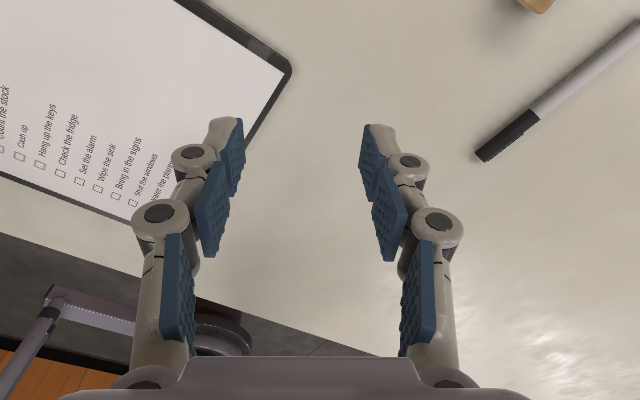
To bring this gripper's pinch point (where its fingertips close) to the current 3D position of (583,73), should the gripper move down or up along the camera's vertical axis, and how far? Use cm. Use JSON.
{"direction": "up", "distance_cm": 7.8}

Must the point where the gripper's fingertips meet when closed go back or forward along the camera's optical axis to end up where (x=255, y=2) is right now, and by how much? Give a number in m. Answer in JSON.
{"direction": "forward", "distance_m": 0.083}

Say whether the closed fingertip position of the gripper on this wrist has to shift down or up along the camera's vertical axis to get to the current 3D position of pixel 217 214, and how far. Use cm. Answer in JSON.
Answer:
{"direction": "down", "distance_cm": 2.0}

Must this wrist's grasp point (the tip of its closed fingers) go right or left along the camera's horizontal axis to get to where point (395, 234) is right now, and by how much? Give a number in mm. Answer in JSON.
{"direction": "right", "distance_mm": 31}

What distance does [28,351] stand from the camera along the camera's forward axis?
16.85 inches

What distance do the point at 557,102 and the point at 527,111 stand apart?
0.066ft

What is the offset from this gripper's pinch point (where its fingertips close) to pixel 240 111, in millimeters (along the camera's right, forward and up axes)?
(-56, 126, 55)

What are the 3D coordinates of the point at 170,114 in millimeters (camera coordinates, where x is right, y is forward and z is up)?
(-118, 265, 67)

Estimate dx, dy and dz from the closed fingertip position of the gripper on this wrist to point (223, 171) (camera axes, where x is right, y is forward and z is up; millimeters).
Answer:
(-26, -23, -5)

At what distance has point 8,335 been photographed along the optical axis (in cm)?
214.4

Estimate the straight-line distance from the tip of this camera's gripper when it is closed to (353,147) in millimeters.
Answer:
161

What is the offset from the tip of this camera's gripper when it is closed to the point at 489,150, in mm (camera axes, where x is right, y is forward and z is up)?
(151, 146, 27)

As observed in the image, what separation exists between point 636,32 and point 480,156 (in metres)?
0.12

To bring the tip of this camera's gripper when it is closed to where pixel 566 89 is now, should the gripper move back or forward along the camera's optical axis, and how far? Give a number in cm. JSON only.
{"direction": "forward", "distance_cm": 11.5}

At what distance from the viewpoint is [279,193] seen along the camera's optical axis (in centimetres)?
32.3

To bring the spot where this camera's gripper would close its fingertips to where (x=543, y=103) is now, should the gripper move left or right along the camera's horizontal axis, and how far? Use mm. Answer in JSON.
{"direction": "right", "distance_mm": 182}

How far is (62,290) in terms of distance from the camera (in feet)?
1.65

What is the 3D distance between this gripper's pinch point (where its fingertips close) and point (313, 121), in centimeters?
14.6

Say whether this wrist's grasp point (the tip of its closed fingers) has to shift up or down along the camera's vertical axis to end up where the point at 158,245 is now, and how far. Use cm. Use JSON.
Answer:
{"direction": "down", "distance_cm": 2.7}
